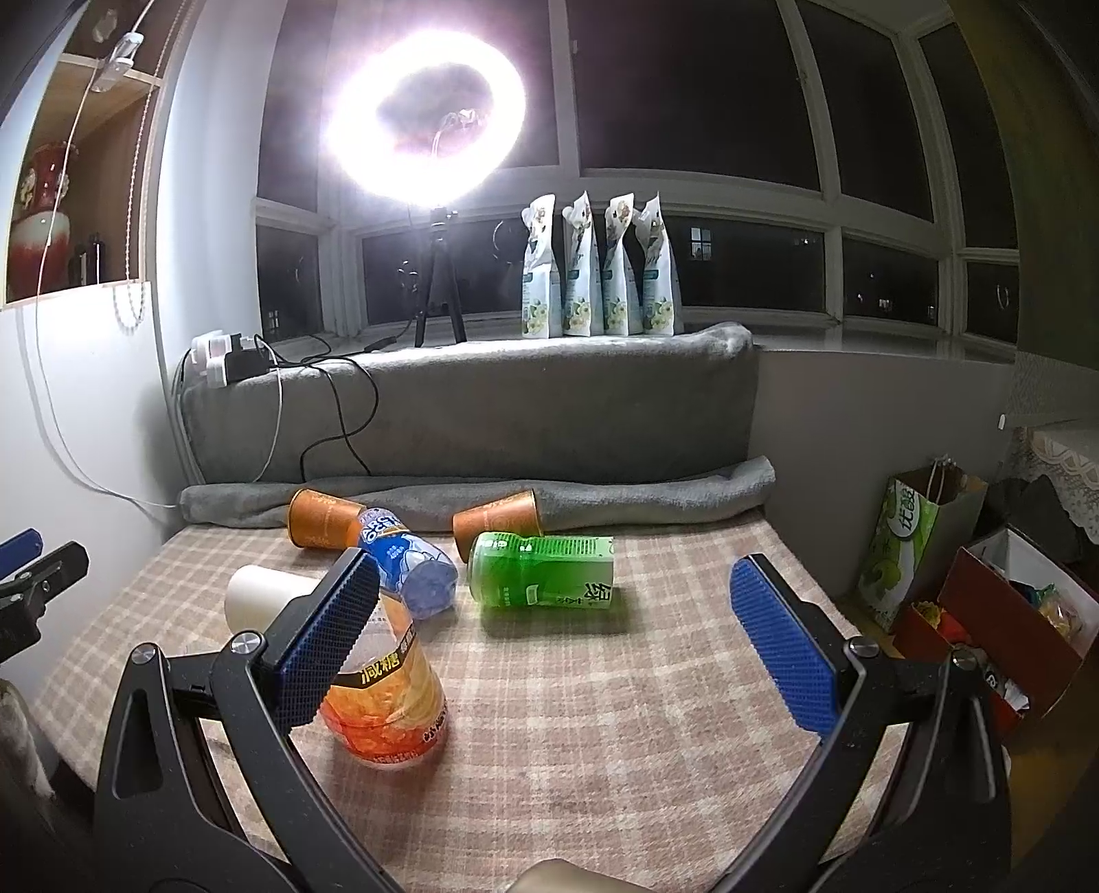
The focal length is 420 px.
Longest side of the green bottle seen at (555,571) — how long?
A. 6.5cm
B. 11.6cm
B
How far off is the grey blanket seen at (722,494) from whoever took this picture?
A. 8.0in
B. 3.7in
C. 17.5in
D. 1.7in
C
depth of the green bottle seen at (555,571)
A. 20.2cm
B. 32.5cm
B
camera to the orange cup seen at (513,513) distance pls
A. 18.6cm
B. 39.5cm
B
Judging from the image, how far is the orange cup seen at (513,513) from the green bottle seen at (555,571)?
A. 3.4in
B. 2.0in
A
